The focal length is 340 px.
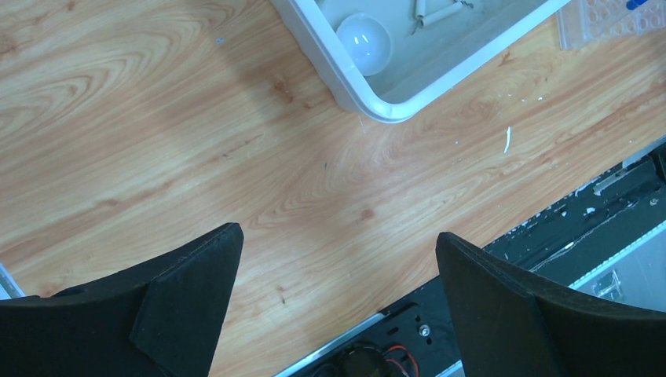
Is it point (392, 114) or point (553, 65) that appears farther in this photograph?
point (553, 65)

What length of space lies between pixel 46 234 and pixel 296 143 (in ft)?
0.867

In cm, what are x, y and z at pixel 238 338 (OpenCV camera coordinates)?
(-11.4, 16.5, 38.1)

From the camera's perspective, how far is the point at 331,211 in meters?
0.392

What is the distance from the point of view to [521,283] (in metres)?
0.086

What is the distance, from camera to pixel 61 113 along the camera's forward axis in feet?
1.067

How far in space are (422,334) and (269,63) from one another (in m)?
0.370

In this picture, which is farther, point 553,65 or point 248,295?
point 553,65

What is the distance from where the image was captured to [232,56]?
0.355 meters

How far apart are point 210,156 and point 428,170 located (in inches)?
9.93

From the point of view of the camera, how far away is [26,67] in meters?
0.316

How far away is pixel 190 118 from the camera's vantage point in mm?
351

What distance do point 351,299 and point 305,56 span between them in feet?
0.934

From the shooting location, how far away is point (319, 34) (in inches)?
9.10

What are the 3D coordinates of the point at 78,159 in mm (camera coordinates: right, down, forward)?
(-258, -33, 332)

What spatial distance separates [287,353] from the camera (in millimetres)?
395

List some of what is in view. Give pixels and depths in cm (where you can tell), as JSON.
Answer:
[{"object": "white dome", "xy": [364, 43], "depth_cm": 36.1}, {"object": "bin", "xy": [448, 51]}, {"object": "black base rail", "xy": [550, 236], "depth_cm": 46.0}]

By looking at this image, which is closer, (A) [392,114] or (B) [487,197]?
(A) [392,114]
